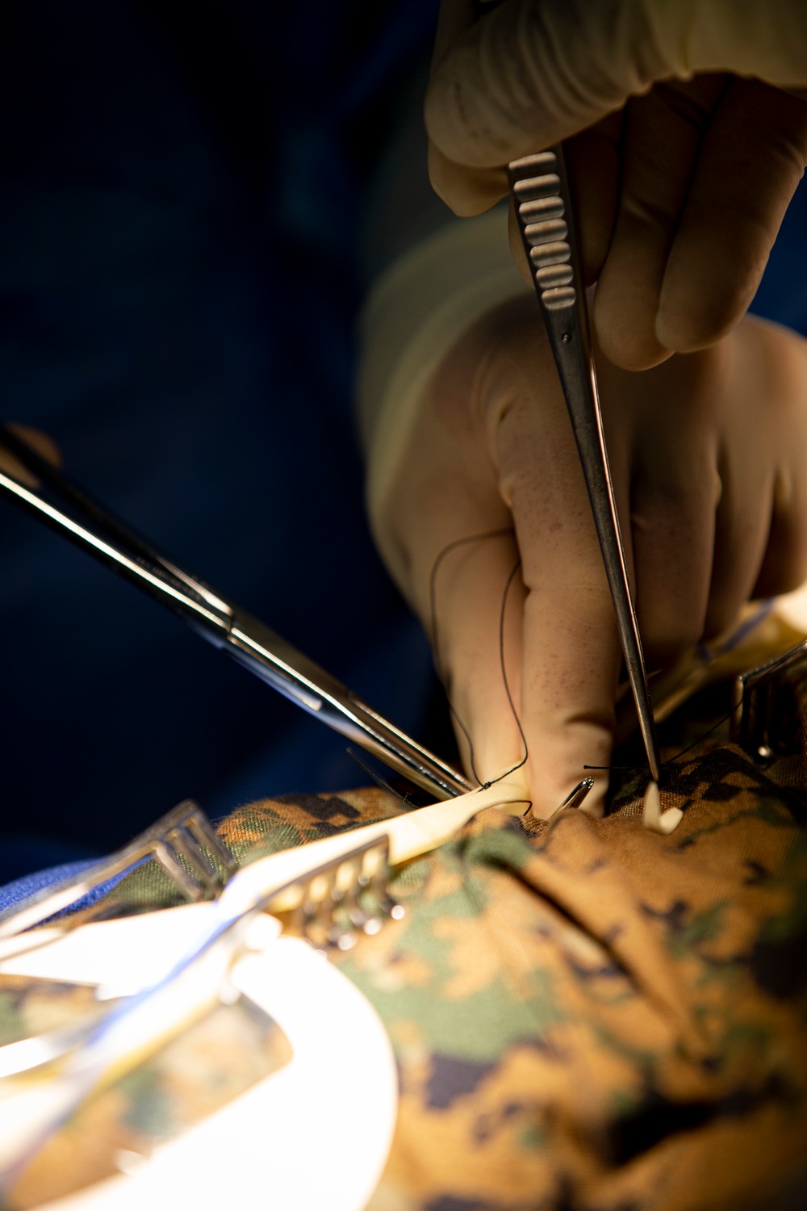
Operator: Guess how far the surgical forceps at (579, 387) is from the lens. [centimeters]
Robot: 19.6 cm
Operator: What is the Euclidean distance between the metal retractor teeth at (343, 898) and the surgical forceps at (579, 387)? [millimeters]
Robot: 101 mm
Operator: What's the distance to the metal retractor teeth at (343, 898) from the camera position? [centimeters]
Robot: 18.5 cm
